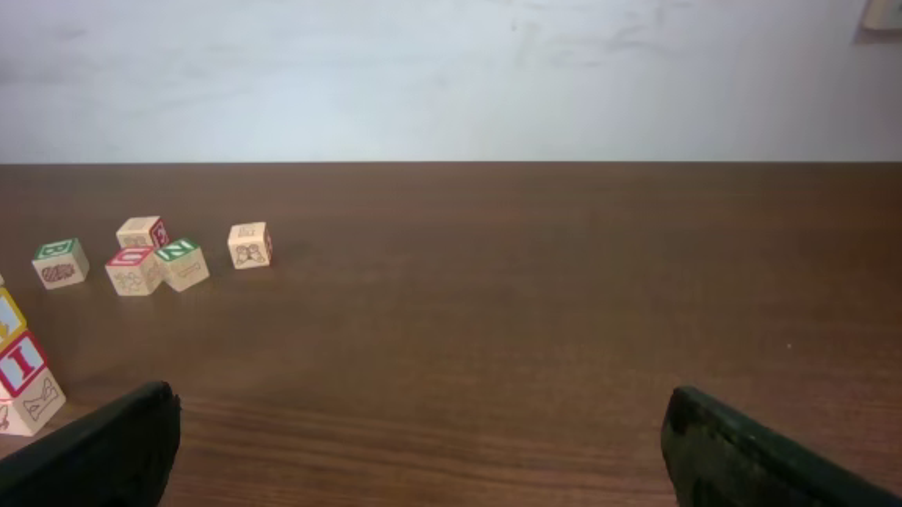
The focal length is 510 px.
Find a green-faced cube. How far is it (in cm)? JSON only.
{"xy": [180, 255], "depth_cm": 41.8}
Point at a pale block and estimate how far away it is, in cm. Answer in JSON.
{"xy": [58, 258], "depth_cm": 43.3}
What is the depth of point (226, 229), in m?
0.517
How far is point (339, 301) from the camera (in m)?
0.402
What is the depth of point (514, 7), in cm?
53.4
